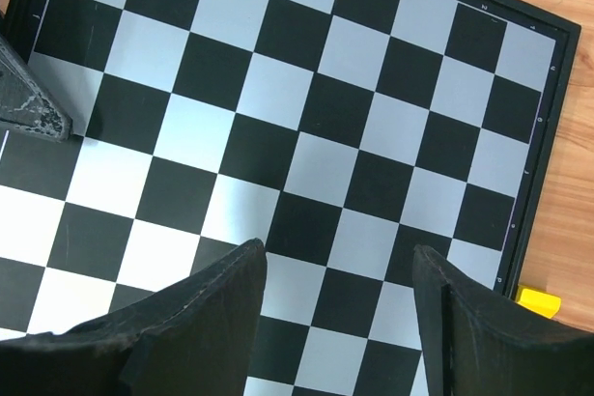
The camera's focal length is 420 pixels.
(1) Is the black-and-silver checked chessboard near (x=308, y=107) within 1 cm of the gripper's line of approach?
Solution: Nope.
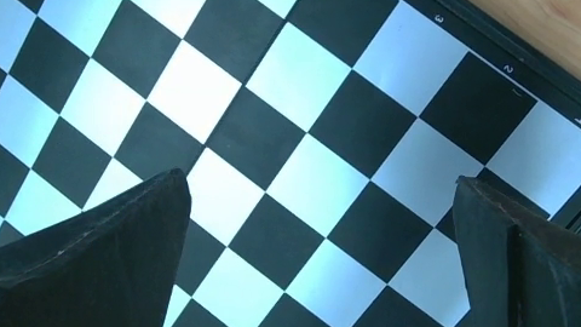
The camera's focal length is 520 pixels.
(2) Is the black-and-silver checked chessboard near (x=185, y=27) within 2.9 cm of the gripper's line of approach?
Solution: Nope.
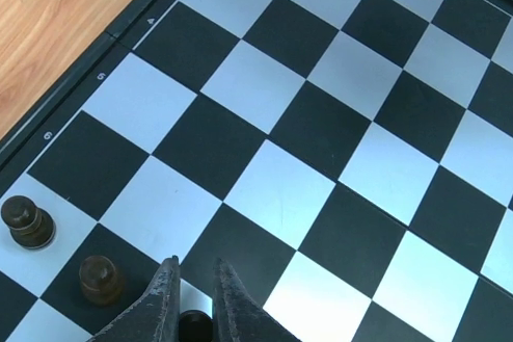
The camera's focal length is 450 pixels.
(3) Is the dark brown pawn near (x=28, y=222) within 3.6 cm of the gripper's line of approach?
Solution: Nope.
